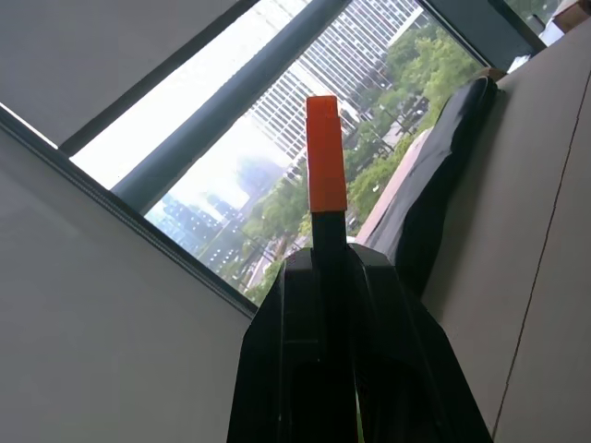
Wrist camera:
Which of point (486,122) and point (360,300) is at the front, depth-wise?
point (360,300)
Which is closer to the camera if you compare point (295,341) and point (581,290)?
point (295,341)
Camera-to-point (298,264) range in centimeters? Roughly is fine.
8
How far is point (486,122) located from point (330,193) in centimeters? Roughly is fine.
47
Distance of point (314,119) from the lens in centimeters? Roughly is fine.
9
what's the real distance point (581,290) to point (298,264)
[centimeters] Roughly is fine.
20
